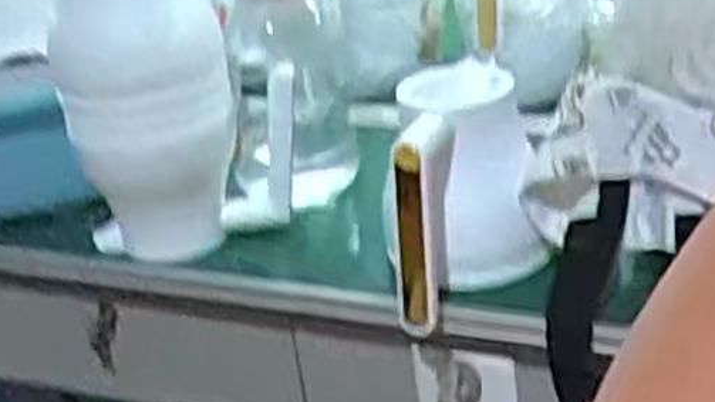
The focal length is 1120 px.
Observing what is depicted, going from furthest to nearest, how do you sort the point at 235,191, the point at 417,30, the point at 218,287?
1. the point at 417,30
2. the point at 235,191
3. the point at 218,287

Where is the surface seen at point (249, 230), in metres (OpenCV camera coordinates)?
(-0.096, 0.026, 1.015)

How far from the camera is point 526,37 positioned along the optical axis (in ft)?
3.839

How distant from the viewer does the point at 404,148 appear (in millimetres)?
825

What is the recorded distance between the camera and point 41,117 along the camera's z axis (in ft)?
3.424

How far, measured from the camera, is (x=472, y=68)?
899mm

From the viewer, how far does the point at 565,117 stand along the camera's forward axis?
88.6 centimetres

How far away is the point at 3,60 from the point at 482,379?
553 mm

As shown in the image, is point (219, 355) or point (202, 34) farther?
point (219, 355)

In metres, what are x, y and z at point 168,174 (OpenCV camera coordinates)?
(-0.160, -0.023, 0.968)

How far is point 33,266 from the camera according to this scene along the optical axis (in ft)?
3.430

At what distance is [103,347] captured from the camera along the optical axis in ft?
3.557

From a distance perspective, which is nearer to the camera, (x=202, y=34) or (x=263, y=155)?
(x=202, y=34)

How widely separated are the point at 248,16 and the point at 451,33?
0.455 metres

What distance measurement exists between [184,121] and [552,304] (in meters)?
0.349

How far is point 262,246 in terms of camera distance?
101.5 cm

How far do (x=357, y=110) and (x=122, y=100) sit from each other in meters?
0.352

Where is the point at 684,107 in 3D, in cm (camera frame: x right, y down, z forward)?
(23.7, -6.8, 80.0)

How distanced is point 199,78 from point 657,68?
1.242ft

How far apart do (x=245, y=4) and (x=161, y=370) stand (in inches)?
13.81

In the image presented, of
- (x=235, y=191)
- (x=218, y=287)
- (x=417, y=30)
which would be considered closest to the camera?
(x=218, y=287)

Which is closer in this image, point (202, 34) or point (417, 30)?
point (202, 34)

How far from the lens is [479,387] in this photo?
895mm
